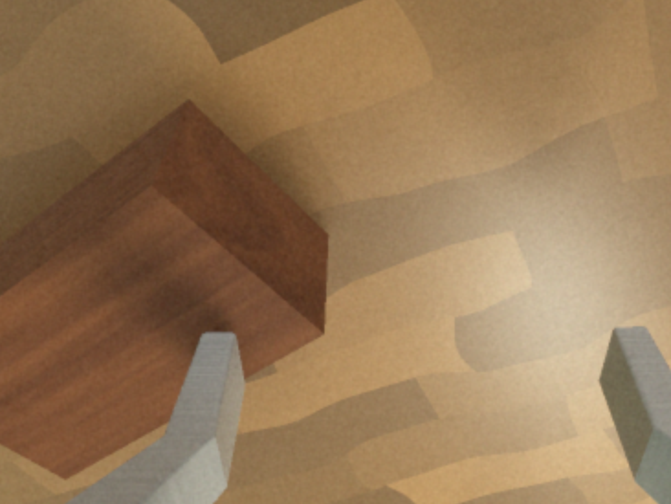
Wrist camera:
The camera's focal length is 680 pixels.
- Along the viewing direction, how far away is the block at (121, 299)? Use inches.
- 5.2 in
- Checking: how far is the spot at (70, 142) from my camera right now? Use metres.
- 0.147 m
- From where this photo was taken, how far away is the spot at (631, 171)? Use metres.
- 0.149 m
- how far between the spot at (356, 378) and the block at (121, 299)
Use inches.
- 3.3 in
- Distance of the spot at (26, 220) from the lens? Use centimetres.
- 16.1 cm
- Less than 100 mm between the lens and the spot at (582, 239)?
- No
